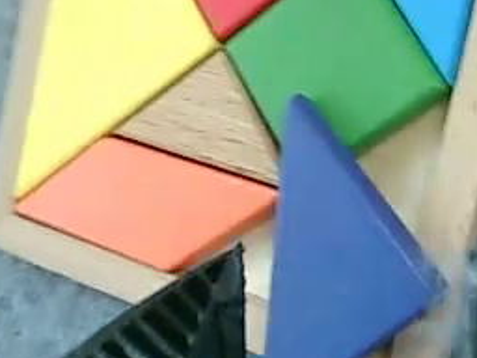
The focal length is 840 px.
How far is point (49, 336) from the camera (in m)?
0.21
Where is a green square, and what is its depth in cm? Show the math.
Location: (336, 43)
Edge pixels: (261, 111), (402, 17)
Size in the image = sqrt((402 - 261)^2 + (111 - 17)^2) = 169 px
Physical size ≈ 3.5 cm
Distance from the camera = focal length * physical size / size in the image = 840 * 3.5 / 169 = 17.4 cm
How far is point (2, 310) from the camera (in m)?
0.22
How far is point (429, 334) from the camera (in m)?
0.16
